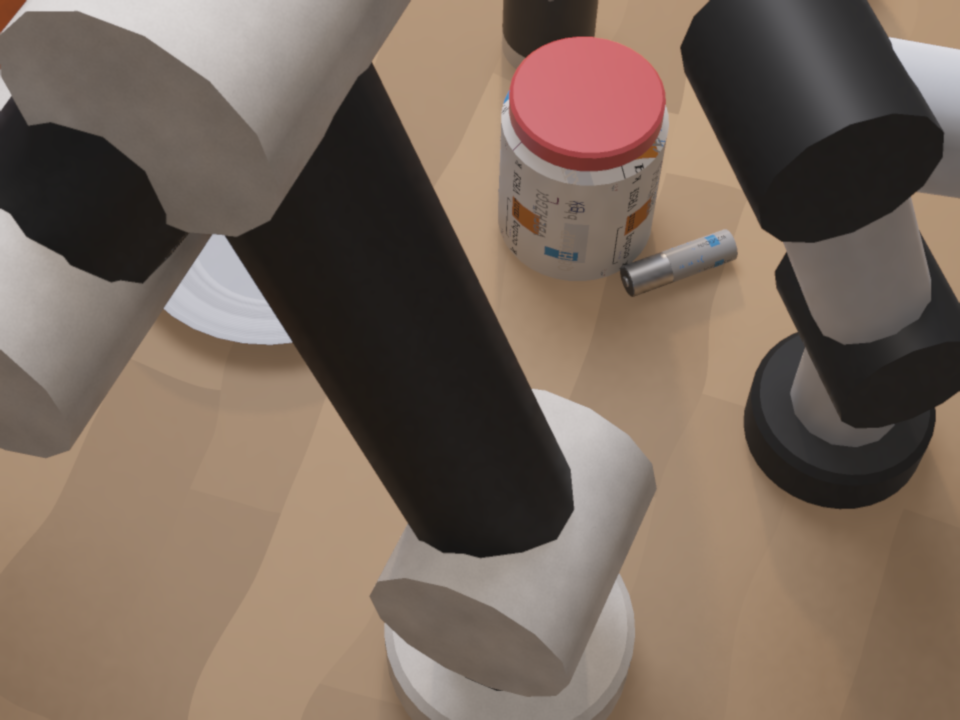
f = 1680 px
Between the point at x=800, y=215 and the battery located at x=678, y=262, the more distant from the lens is the battery located at x=678, y=262.
From the camera's viewpoint, the closer of the jar located at x=581, y=158 and the point at x=543, y=666 is the point at x=543, y=666.
Judging by eye, the point at x=609, y=635 is 798 millimeters from the camera.
Measured from the camera, the farther of the point at x=348, y=10 and the point at x=877, y=472 is the point at x=877, y=472.
The point at x=665, y=499 has a depth from the camera of 875 millimeters.
Seen from the camera, the point at x=938, y=359 lies at a depth of 766 millimeters.
Between the point at x=665, y=499 and the battery located at x=678, y=262, the distance is 139 millimeters.
